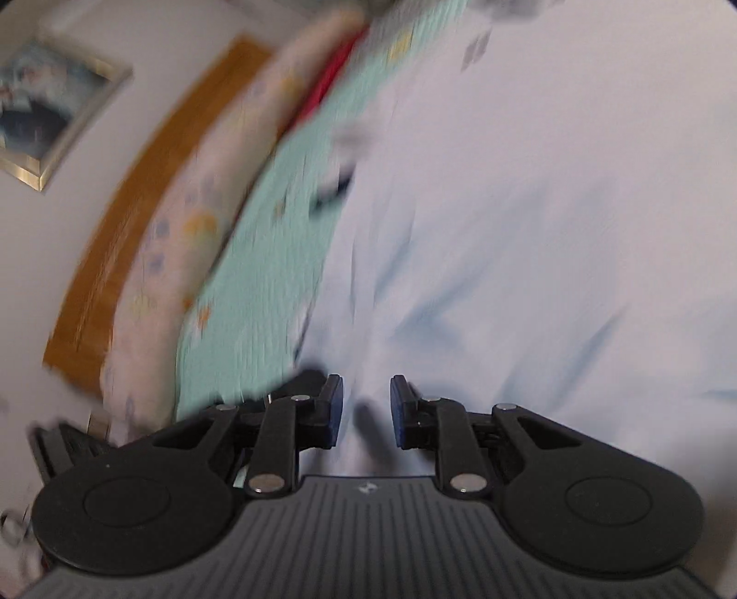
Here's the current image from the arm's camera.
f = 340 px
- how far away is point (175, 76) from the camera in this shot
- 1.231 metres
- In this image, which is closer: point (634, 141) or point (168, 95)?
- Point (634, 141)
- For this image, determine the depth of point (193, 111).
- 1.166 metres
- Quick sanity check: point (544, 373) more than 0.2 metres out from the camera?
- No
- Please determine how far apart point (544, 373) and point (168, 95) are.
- 1.816 metres
